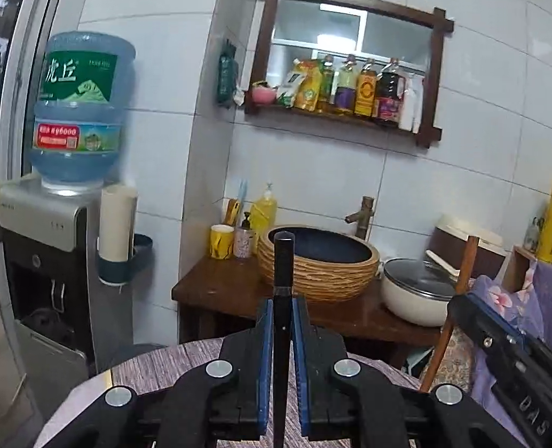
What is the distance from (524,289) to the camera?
3.168ft

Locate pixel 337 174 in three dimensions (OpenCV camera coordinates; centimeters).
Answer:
(23.0, -18.8, 121.3)

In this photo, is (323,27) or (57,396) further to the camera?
(323,27)

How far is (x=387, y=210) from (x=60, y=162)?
111.3cm

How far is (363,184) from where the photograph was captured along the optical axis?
1.210 meters

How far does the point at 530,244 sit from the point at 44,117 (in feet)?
5.795

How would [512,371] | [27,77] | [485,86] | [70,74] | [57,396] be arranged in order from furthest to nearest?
[485,86] > [57,396] > [27,77] > [70,74] > [512,371]

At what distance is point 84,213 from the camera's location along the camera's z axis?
0.657 metres

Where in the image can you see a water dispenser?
(52, 248)

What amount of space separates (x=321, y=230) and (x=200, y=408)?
1.134 m

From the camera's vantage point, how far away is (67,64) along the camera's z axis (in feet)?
1.910

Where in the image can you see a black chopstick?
(281,376)

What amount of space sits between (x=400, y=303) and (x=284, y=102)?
0.759 m

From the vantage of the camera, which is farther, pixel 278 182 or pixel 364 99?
pixel 278 182

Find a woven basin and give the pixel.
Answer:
(318, 264)

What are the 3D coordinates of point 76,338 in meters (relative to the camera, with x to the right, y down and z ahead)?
(-0.554, 0.319, 0.748)

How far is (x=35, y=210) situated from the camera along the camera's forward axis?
631 mm

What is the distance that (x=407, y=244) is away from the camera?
1.240 m

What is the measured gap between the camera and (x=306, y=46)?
111.5cm

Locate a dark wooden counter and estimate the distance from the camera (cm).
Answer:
(334, 306), 92.2 cm

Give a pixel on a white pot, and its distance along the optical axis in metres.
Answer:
[420, 296], 0.808 metres

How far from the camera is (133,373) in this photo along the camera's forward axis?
0.519 m
